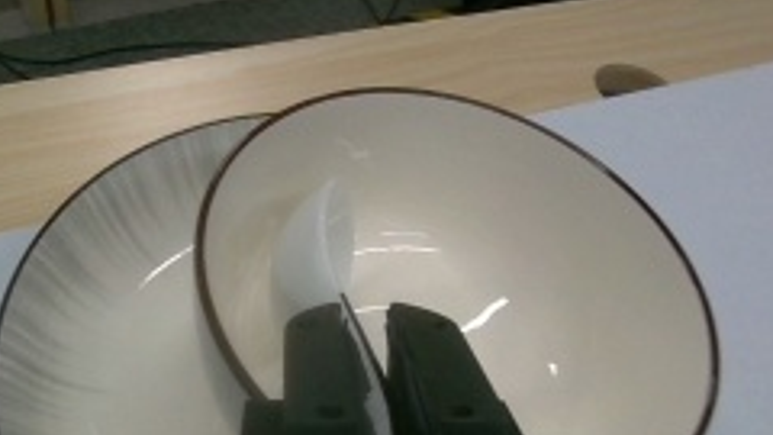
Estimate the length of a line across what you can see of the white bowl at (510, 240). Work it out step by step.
Real size ≈ 11.2 cm
Edge pixels: (203, 206), (714, 340)
Size in the image = √((714 − 203)² + (340 − 206)²) = 528 px
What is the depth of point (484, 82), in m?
0.351
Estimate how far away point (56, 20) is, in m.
1.334
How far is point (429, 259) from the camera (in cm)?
19.3
